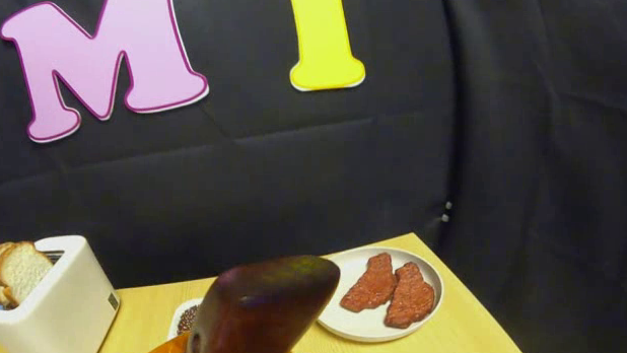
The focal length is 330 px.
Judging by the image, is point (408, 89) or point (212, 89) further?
point (408, 89)

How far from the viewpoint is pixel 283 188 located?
2.095 ft

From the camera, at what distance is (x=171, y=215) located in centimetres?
56.9

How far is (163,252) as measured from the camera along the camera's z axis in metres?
0.586

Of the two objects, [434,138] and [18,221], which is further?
[434,138]

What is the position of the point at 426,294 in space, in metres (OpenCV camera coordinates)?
(0.171, 0.180, 0.414)

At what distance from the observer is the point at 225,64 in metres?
0.519

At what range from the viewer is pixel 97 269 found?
40.2cm

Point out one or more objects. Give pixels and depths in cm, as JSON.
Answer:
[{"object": "spoon", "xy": [264, 314], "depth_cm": 6.2}]

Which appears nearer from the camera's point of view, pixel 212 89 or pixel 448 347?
pixel 448 347

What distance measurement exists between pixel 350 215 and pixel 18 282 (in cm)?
64.4

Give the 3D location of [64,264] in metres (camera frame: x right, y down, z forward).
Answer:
(-0.323, 0.136, 0.325)

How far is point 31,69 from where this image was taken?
0.377 meters

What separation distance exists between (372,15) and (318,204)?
1.528ft

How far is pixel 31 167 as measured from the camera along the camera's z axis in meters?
0.431

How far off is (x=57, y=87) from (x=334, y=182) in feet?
1.881

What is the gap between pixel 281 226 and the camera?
667mm

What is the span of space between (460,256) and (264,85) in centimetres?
73.3
